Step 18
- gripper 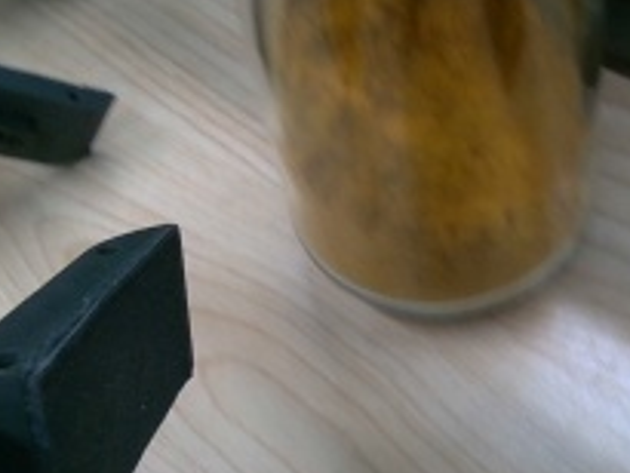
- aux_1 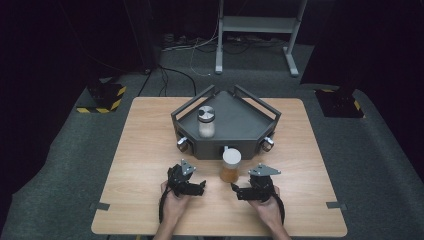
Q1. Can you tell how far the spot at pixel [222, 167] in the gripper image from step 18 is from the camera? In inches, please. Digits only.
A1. 5.9

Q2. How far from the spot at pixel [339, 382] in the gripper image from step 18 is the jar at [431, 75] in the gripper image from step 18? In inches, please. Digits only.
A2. 2.2

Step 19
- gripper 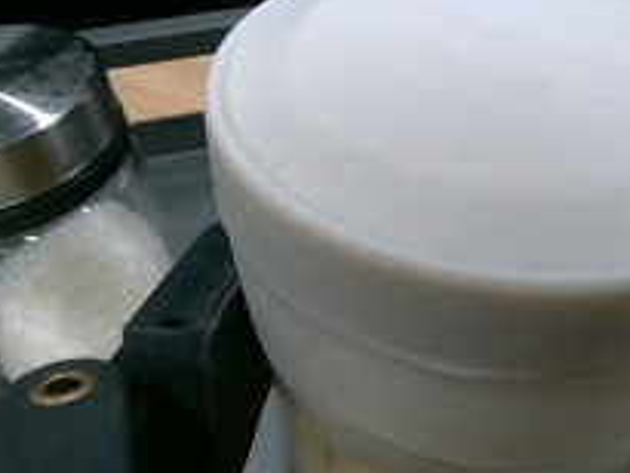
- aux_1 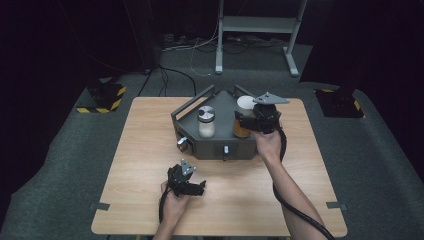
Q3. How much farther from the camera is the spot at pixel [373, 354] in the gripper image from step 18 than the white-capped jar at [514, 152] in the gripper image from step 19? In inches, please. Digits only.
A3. 2.4

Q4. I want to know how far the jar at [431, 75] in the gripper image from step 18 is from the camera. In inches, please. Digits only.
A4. 3.3

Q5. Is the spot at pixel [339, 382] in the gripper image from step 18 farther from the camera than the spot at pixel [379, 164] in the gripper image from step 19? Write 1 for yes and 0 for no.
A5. 1

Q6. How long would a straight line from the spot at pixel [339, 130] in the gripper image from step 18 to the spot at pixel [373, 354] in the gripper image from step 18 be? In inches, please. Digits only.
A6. 1.7

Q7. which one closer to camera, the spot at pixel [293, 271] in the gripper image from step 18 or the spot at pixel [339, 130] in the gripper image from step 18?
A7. spot at pixel [339, 130] in the gripper image from step 18

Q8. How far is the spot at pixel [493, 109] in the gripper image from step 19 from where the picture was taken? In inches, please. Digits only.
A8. 2.4

